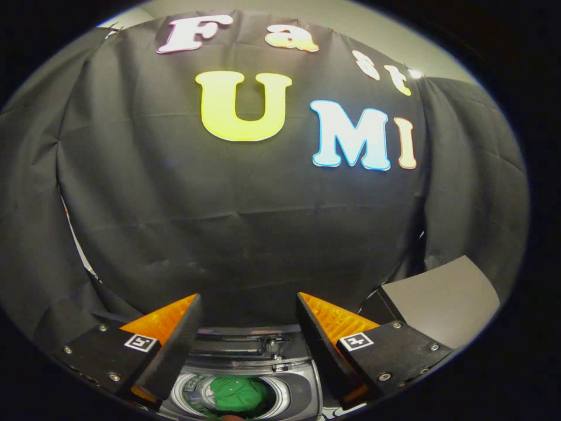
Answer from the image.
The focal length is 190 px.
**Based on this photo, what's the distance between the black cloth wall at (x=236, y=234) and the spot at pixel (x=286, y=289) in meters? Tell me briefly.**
It comes to 0.381 meters.

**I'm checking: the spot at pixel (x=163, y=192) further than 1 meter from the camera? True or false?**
false

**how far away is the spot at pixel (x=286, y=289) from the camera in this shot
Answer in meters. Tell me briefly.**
Somewhere near 0.785 meters.

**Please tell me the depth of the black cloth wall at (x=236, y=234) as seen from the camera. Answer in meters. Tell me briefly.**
It's about 0.646 meters away.

